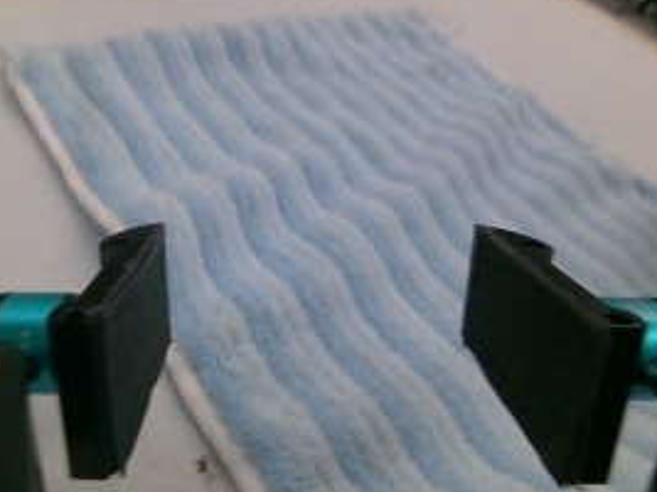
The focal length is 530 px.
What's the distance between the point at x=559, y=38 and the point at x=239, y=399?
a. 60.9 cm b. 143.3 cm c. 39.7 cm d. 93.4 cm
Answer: c
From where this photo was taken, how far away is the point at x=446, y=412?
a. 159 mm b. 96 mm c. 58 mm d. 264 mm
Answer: a
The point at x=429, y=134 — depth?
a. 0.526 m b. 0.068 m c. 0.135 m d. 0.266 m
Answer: d
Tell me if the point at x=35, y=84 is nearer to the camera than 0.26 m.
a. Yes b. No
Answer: a
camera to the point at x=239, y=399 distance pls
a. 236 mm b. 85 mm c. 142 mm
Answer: c
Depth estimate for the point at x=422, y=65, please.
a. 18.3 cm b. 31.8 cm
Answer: b
